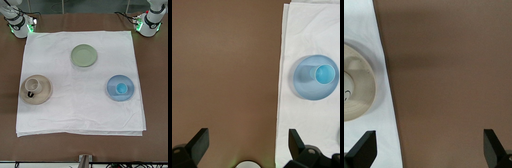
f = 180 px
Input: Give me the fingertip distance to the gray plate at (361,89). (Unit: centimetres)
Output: 37.8 centimetres
